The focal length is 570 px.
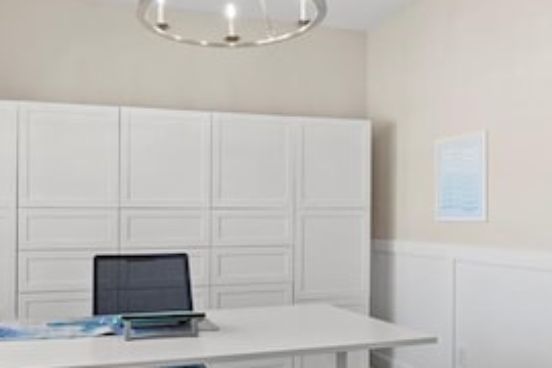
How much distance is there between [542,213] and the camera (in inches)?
123

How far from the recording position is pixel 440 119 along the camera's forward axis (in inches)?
154

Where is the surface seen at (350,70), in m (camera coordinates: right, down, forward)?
(0.57, -0.90, 4.75)

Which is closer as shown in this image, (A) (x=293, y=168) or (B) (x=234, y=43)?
(B) (x=234, y=43)

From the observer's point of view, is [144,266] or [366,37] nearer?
[144,266]

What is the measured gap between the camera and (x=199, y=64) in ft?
13.8

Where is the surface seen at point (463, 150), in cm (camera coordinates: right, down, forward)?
(113, -19, 368)

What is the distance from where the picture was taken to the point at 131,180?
356cm

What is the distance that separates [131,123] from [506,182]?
224 cm

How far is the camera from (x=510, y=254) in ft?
10.8

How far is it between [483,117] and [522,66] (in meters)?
0.37

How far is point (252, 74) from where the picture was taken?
4388 millimetres

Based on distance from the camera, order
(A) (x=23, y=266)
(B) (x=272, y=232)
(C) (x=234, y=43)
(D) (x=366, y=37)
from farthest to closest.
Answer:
(D) (x=366, y=37) → (B) (x=272, y=232) → (A) (x=23, y=266) → (C) (x=234, y=43)

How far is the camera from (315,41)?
4621mm

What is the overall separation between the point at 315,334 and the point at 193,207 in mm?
1728

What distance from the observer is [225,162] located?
3.82 metres

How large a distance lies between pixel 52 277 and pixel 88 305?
29 cm

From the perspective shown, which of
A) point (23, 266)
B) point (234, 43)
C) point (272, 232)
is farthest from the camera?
point (272, 232)

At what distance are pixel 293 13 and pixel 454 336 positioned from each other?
2.55m

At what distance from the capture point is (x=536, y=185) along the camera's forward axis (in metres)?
3.18

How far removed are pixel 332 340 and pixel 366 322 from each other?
378 mm

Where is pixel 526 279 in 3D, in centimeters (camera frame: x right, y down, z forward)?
(132, 52, 320)

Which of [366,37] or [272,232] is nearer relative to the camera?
[272,232]
